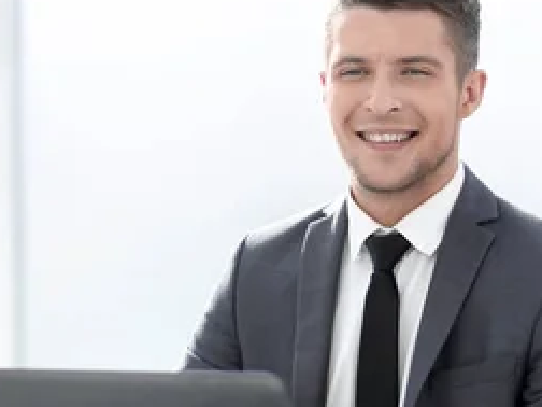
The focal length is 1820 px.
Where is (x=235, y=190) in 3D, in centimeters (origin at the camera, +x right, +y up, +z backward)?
(-10, 4, -514)

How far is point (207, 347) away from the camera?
3.20 meters

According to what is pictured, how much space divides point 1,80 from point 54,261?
0.54m

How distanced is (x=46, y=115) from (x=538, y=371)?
2.65 m

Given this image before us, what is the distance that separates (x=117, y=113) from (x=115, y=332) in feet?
2.07

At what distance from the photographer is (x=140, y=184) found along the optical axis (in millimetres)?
5209

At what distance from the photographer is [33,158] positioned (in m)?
5.27

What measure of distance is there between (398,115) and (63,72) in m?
2.26

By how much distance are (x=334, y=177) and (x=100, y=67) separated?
0.76 meters

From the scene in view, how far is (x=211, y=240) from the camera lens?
16.9ft

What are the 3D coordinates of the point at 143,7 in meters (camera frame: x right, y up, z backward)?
(-0.36, 0.56, -5.20)

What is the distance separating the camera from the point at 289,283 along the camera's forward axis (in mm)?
3137

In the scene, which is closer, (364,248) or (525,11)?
(364,248)

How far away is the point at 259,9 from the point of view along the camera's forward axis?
16.8 ft

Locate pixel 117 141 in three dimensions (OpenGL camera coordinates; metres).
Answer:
(-0.44, 0.18, -5.22)

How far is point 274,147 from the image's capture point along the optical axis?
510cm

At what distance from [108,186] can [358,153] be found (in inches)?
85.6

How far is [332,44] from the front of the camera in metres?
3.22

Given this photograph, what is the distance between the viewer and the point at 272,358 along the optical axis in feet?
10.3

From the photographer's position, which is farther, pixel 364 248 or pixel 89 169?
pixel 89 169

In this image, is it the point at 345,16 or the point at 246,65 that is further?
the point at 246,65
